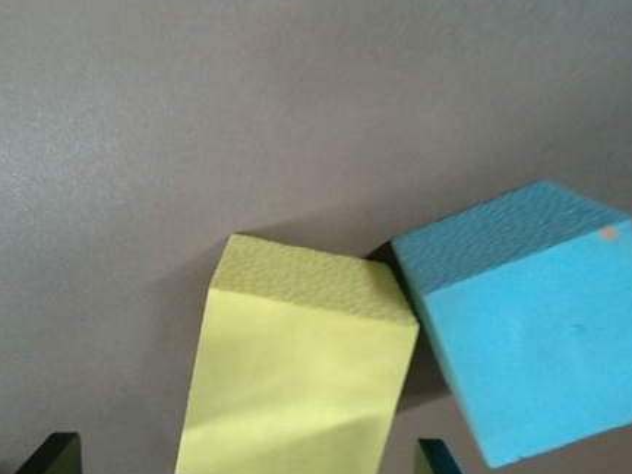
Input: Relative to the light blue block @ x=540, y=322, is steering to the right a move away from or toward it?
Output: toward
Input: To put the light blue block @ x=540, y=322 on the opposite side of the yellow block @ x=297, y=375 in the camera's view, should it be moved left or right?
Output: left
